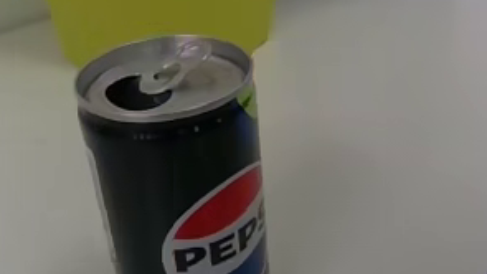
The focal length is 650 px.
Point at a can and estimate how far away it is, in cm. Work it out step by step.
Location: (179, 212)
Opposite edges: (100, 213), (263, 200)
Apparent size = √((263 - 100)² + (213 - 200)²) = 164 px
True size ≈ 5.0 cm
Depth = focal length · true size / apparent size = 650 · 5.0 / 164 = 19.8 cm
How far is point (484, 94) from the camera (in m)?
0.374
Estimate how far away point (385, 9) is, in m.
0.504
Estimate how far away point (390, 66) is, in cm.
41.7
